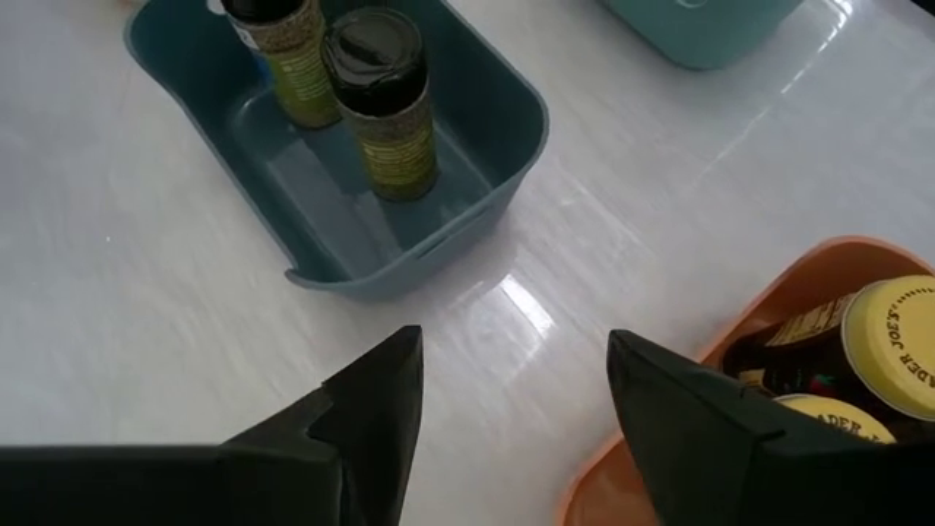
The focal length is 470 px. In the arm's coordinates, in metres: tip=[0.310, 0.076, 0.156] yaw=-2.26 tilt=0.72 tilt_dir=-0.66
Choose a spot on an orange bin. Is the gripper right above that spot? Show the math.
Orange bin: pixel (849, 262)
Where the gripper would land: (499, 403)
Offset right in the picture ≈ 0.157 m
Offset up in the picture ≈ 0.056 m
Picture right, in the arm's axes = (cos(yaw), sin(yaw)) = (cos(-2.26), sin(-2.26)) = (-0.636, -0.772)
Picture up, in the arm's axes = (-sin(yaw), cos(yaw)) = (0.772, -0.636)
Move = offset right × picture right + offset up × picture up = 0.157 × (-0.636, -0.772) + 0.056 × (0.772, -0.636) = (-0.057, -0.157) m
New position = tip + move = (0.310, 0.076) + (-0.057, -0.157) = (0.253, -0.081) m
Distance to move = √((-0.057)² + (-0.157)²) = 0.167 m
Lined up (within 0.02 m)? 0.167 ≥ 0.02, so no
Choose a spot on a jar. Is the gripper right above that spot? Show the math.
Jar: pixel (371, 50)
Where the gripper would land: (499, 403)
Offset right in the picture ≈ -0.058 m
Offset up in the picture ≈ 0.139 m
Picture right, in the arm's axes = (cos(yaw), sin(yaw)) = (cos(-2.26), sin(-2.26)) = (-0.636, -0.772)
Picture up, in the arm's axes = (-sin(yaw), cos(yaw)) = (0.772, -0.636)
Move = offset right × picture right + offset up × picture up = -0.058 × (-0.636, -0.772) + 0.139 × (0.772, -0.636) = (0.144, -0.044) m
New position = tip + move = (0.310, 0.076) + (0.144, -0.044) = (0.454, 0.032) m
Distance to move = √(0.144² + (-0.044)²) = 0.151 m
Lined up (within 0.02 m)? 0.151 ≥ 0.02, so no
